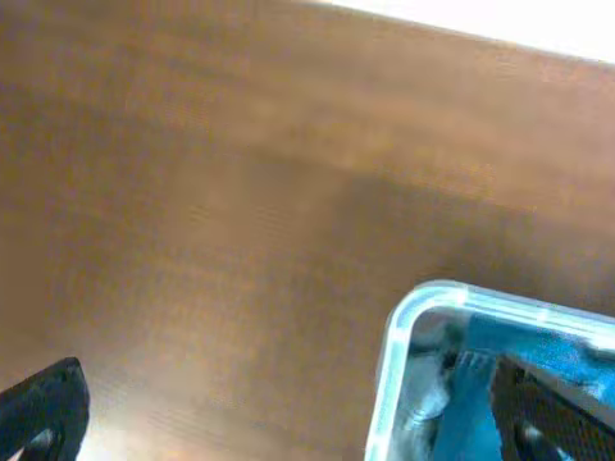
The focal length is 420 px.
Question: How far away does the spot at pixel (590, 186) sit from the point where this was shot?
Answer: approximately 36.2 cm

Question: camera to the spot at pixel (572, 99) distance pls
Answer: approximately 37.0 cm

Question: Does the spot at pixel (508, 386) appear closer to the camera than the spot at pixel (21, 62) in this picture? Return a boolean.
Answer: true

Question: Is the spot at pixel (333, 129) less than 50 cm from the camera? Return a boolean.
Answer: true

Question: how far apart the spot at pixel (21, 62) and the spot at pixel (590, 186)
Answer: approximately 54.5 cm

